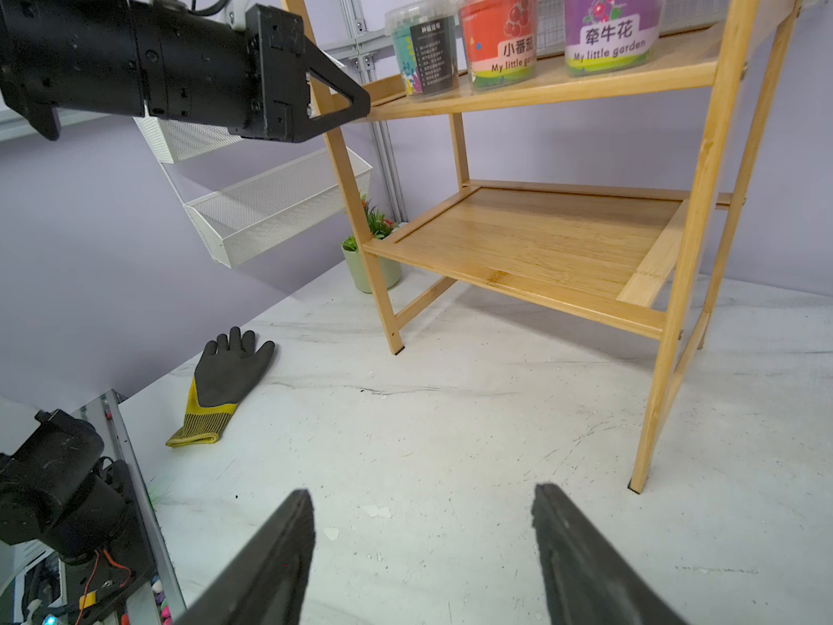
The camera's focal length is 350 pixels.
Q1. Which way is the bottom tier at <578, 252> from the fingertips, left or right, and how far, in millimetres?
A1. 147 mm to the right

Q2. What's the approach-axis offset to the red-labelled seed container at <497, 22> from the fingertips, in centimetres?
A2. 24.6 cm

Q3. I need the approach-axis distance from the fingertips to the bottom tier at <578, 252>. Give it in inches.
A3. 10.2 in

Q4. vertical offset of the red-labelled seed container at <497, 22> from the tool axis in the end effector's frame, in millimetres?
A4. 144 mm up

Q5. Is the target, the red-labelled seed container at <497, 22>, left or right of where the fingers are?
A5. right

